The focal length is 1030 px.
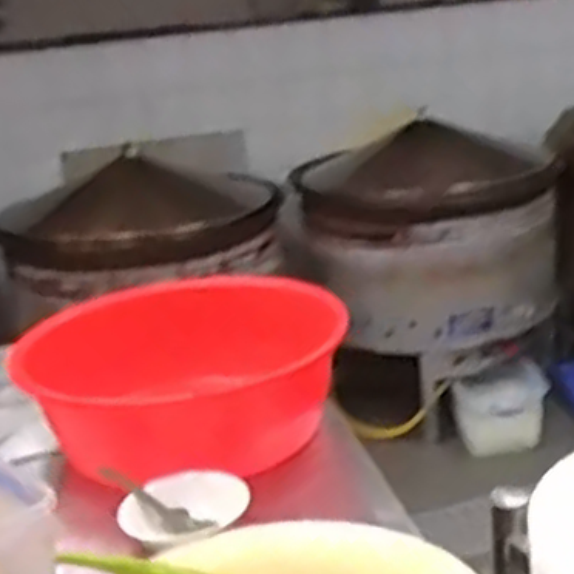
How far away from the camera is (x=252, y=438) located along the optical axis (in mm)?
1339

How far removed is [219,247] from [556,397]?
3.393 ft

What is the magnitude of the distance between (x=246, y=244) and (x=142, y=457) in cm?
165.8

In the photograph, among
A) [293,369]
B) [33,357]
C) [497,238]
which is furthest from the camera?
[497,238]

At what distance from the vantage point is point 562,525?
1114mm

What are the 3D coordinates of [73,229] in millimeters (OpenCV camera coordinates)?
(-575, -153, 2870)

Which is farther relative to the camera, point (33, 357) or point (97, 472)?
point (33, 357)

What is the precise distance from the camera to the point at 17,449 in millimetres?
1573

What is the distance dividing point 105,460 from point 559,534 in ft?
1.91

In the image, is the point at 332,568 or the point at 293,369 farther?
the point at 293,369

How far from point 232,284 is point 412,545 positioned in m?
0.66

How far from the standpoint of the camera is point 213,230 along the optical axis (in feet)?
9.47

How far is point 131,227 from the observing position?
2810 mm

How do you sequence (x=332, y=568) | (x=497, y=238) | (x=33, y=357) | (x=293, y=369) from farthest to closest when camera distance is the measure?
(x=497, y=238), (x=33, y=357), (x=293, y=369), (x=332, y=568)

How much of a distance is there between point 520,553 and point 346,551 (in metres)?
0.26

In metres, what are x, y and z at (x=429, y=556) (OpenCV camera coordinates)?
(0.145, 0.275, 1.029)

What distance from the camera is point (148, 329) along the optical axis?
1.54 m

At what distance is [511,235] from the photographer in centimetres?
285.9

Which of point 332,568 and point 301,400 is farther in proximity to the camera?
point 301,400

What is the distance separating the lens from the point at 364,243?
2954 mm

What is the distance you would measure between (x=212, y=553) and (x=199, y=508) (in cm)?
12.0

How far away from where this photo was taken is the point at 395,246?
2.96m

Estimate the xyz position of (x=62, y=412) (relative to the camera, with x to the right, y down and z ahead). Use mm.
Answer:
(-283, 161, 1329)
